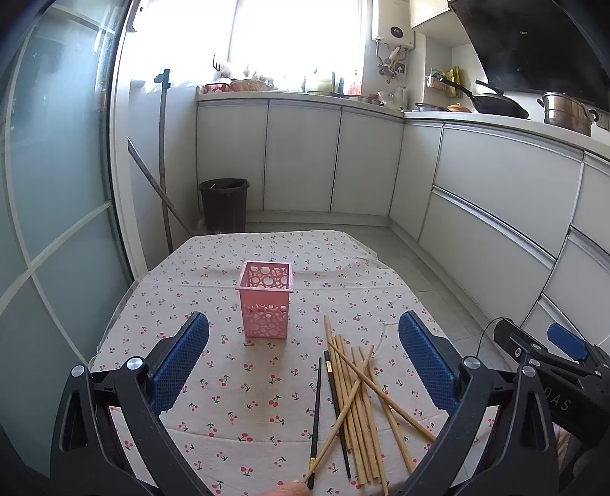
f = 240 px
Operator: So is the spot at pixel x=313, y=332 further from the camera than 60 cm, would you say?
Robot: no
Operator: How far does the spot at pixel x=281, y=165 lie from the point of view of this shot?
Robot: Estimated at 124.9 cm.
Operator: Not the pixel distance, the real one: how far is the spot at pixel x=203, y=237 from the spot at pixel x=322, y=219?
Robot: It comes to 91.5 cm.
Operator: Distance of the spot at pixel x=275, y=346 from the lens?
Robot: Approximately 34.0 cm.
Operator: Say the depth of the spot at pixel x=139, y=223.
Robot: It's about 63.7 cm away.
